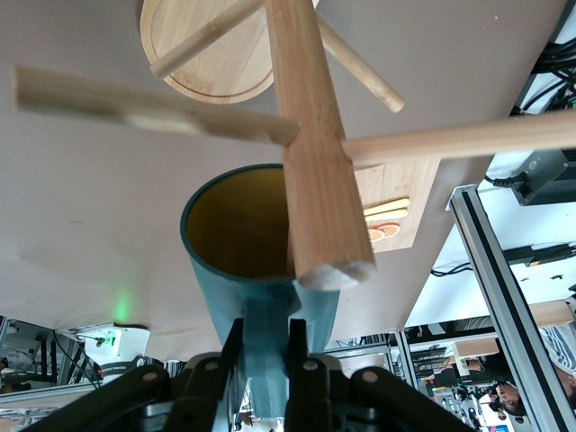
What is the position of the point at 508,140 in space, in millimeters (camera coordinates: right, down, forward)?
(62, -23, 99)

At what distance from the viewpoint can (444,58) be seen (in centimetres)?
38.2

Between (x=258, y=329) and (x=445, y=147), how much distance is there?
91 mm

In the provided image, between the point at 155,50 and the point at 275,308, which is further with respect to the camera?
the point at 155,50

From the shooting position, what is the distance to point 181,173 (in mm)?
503

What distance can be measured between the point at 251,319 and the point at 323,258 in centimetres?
5.2

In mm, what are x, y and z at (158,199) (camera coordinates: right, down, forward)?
(-209, -33, 552)

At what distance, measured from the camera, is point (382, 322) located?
1.48m

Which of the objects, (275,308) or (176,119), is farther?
(275,308)

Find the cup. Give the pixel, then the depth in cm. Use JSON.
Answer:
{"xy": [239, 234], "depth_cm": 20.0}

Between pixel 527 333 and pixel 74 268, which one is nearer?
pixel 527 333

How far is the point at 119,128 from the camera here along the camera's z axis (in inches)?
16.41

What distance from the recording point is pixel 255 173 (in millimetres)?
185

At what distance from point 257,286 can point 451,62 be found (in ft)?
1.23

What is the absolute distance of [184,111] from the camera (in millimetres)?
94

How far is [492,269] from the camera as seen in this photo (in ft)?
1.76

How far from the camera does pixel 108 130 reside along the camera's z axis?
418 millimetres

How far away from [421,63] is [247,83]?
0.635 ft
